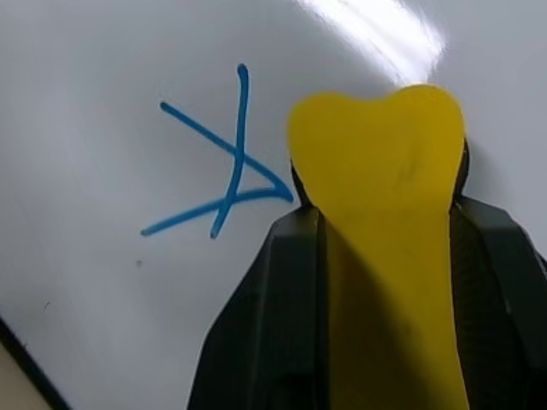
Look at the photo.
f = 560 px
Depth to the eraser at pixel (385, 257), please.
about 92 millimeters
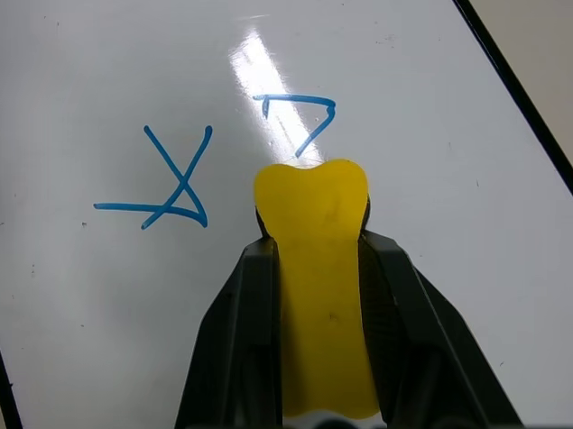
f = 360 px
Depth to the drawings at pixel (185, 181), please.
about 123 millimeters
